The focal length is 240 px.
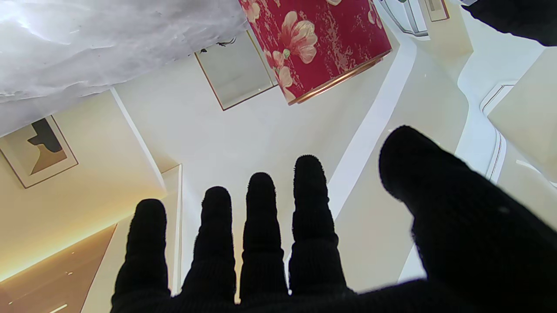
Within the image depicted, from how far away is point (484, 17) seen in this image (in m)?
0.240

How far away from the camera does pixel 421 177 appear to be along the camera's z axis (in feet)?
0.206

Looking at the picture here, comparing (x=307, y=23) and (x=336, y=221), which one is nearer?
(x=307, y=23)

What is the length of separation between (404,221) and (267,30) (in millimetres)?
508

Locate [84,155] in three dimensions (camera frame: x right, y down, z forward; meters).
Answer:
(-0.341, -0.007, 0.436)

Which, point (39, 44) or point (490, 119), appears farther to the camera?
point (490, 119)

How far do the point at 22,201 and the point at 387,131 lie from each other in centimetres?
72.8

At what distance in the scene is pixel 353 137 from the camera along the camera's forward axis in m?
0.523

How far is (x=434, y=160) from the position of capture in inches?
2.51

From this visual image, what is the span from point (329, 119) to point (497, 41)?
61.2cm

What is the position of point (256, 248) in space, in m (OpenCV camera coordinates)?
(-0.007, 0.047, 0.126)

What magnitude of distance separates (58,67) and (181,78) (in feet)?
0.671

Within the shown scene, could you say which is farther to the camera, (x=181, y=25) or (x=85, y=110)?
(x=85, y=110)

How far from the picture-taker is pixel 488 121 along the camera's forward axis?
2.103 ft

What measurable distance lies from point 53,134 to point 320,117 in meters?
0.513

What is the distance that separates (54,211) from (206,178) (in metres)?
0.274

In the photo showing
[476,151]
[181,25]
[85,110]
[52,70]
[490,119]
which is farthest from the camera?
[490,119]

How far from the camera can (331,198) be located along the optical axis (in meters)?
0.509

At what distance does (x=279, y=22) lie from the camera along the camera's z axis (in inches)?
7.37

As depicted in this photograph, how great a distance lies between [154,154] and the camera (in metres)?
0.458

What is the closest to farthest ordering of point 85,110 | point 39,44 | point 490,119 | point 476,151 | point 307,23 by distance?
point 307,23
point 39,44
point 85,110
point 476,151
point 490,119

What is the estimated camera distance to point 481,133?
0.607 m

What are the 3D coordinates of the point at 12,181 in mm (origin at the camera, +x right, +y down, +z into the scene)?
(-453, 40, 411)
